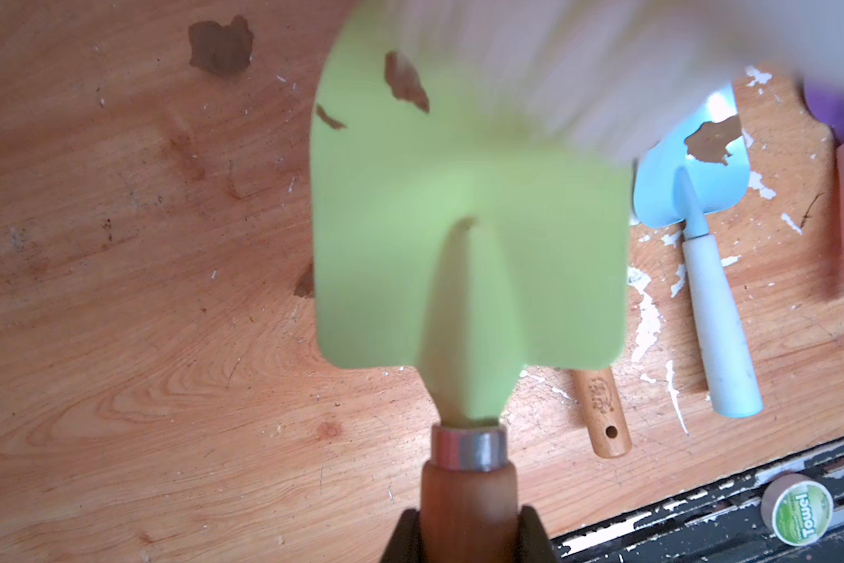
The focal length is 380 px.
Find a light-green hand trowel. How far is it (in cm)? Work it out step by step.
Pixel: (474, 225)
Edge pixels: (318, 322), (625, 331)
Apparent size = √((625 − 318)² + (331 − 322)²) = 307 px
Actual size ≈ 7.0 cm
Depth = focal length × actual size ÷ apparent size = 380 × 7.0 ÷ 307 = 8.7 cm
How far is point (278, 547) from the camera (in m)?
0.245
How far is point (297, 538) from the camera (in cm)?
24.5
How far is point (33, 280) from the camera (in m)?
0.211
